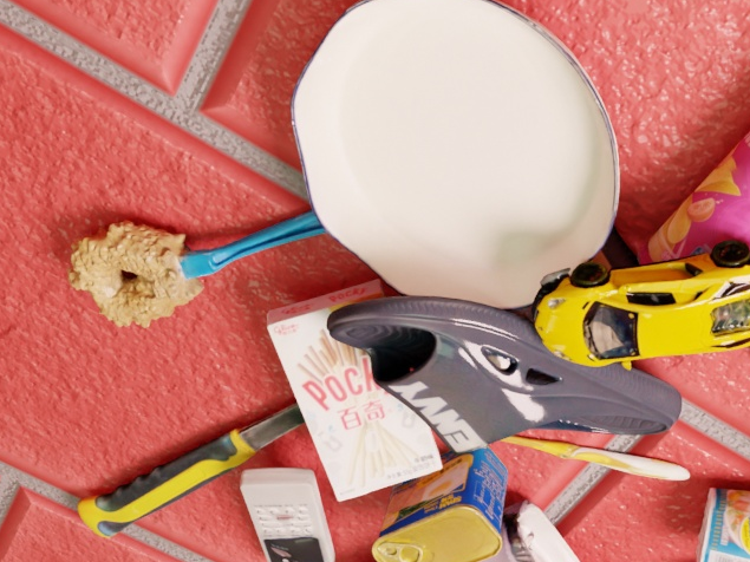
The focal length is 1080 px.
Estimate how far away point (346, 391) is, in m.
0.780
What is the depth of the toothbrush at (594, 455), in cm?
85.6
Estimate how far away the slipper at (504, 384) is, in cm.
73.8
